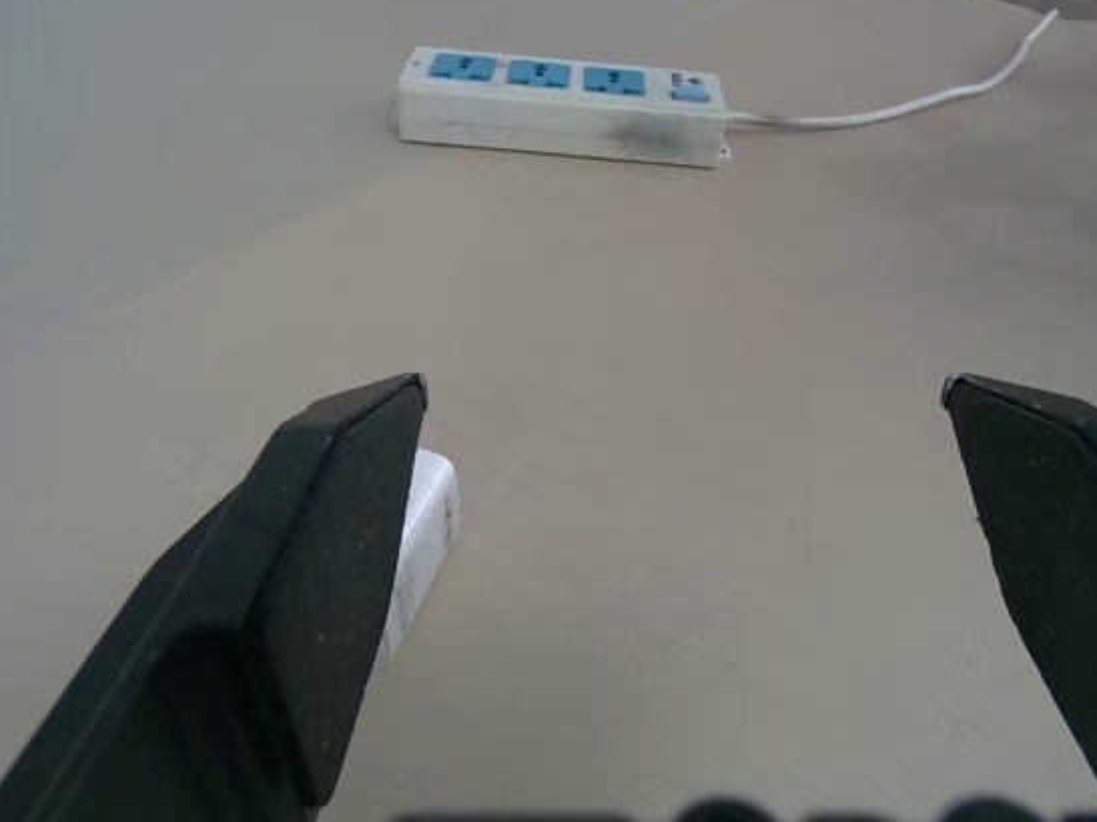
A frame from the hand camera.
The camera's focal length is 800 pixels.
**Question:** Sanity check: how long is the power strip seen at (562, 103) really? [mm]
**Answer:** 168

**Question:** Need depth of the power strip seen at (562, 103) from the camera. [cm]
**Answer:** 40.1

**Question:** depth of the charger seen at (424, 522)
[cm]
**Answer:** 20.4

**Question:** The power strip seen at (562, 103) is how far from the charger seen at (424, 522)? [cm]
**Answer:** 26.0

